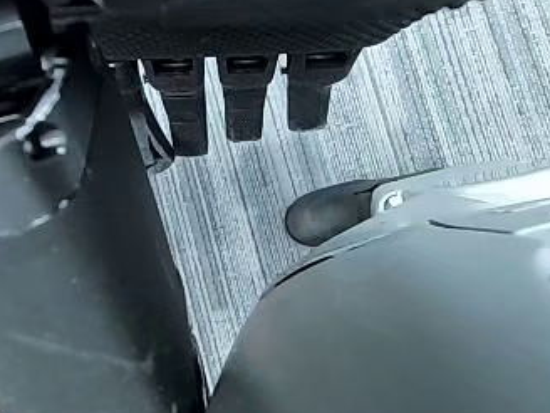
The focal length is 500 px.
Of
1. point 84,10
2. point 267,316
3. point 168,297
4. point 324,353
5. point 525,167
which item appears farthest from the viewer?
point 525,167

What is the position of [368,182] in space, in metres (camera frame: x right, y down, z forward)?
(0.101, -0.028, 0.599)

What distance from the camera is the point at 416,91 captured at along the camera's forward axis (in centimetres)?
61.1

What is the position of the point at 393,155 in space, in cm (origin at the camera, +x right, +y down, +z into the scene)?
(13.0, -5.9, 61.0)

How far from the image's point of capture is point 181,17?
60 mm

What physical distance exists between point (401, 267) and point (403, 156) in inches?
19.97

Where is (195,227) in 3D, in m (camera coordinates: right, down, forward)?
(-0.101, 0.026, 0.631)

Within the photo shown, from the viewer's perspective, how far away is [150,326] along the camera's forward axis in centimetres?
7.5

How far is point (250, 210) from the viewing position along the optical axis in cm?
62.5

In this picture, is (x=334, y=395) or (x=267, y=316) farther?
(x=267, y=316)

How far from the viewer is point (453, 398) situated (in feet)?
0.27

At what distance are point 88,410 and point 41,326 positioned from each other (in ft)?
0.07

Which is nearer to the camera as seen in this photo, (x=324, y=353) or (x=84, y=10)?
(x=84, y=10)

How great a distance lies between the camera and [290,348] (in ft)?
0.36

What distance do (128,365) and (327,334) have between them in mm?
47

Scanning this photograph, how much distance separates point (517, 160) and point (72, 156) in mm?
613

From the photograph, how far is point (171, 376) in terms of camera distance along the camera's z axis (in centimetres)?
8.3

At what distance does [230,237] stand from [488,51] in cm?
35.6

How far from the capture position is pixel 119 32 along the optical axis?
0.210ft

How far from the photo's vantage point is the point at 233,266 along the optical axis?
0.62 metres

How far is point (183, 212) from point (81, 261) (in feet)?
1.90

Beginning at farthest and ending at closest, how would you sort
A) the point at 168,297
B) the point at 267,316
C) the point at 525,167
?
the point at 525,167
the point at 267,316
the point at 168,297
